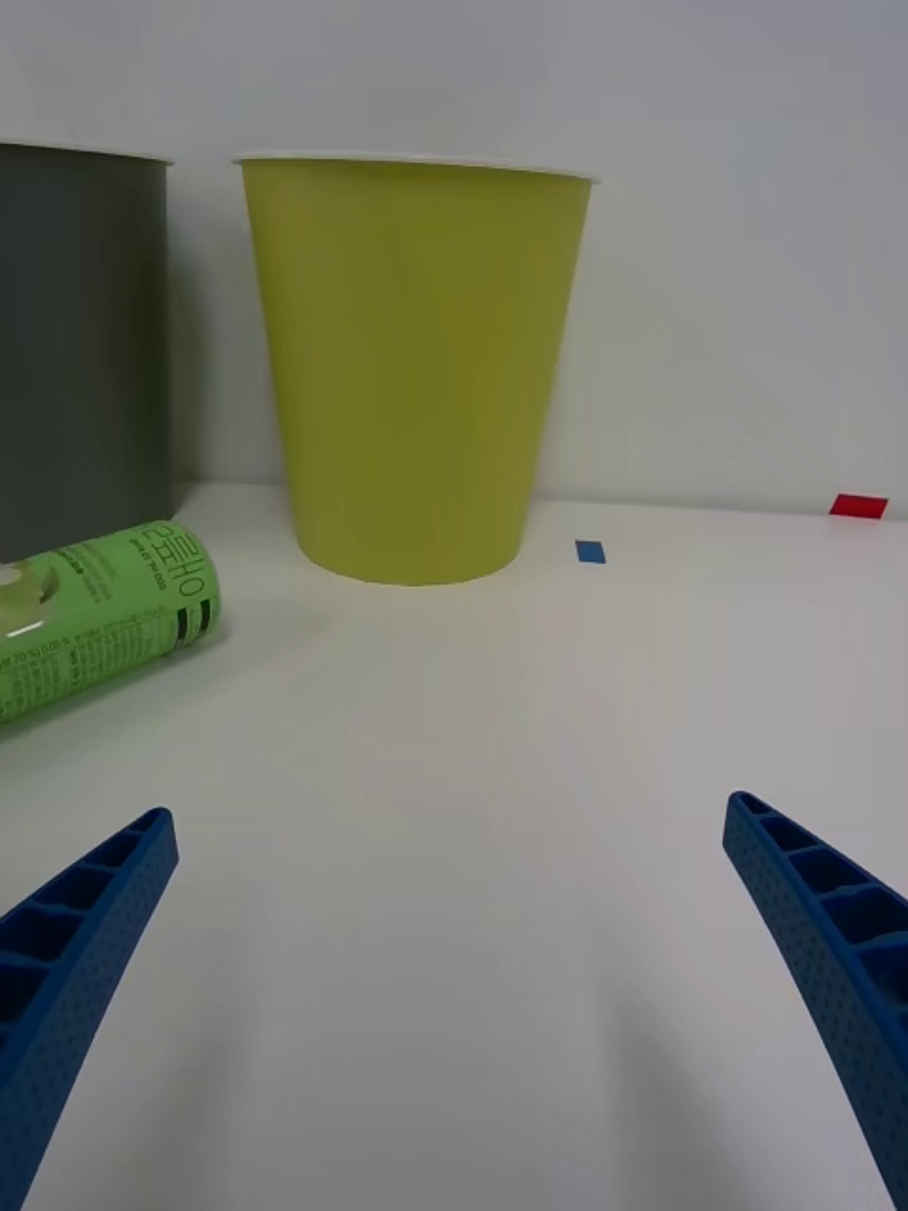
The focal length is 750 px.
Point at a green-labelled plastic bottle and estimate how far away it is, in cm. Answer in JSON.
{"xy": [95, 617], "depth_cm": 31.9}
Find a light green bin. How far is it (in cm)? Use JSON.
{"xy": [417, 360], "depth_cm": 39.0}
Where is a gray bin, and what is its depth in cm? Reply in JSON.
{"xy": [76, 341], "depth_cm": 41.5}
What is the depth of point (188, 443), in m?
0.608
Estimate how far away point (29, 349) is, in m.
0.401
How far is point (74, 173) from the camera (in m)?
0.374
